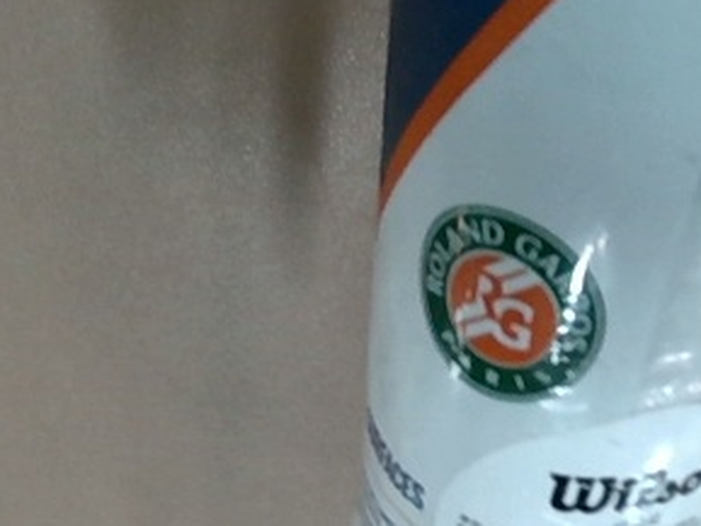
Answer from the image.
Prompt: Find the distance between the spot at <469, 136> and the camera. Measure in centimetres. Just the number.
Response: 12

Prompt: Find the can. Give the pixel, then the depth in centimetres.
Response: <624, 246>, 12 centimetres

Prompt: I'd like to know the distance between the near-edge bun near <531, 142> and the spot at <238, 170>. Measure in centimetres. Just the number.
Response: not found

